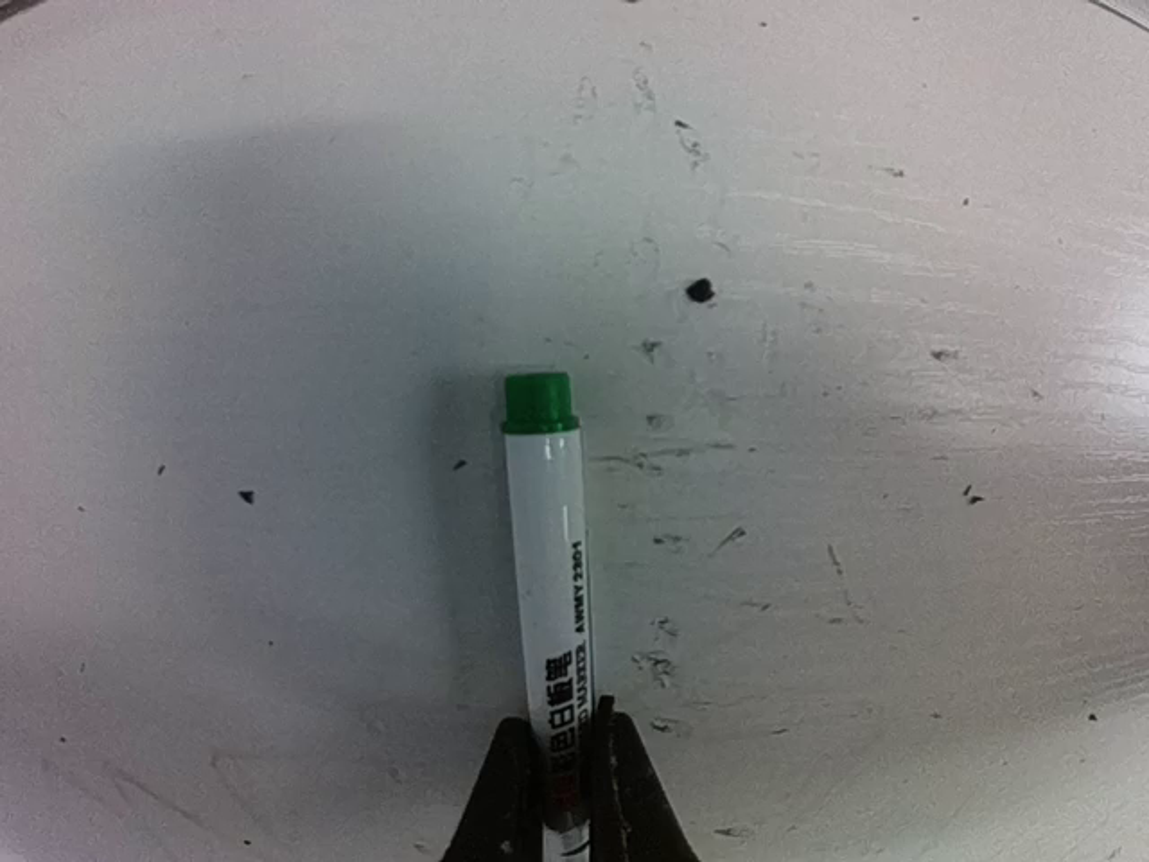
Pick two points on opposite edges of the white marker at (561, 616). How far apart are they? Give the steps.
Real span ≈ 1.0 cm
Edges: (522, 620), (590, 614)
Span in pixels = √((590 - 522)² + (620 - 614)²) = 68 px
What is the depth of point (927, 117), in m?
0.085
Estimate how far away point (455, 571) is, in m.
0.094
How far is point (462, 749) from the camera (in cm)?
9.8
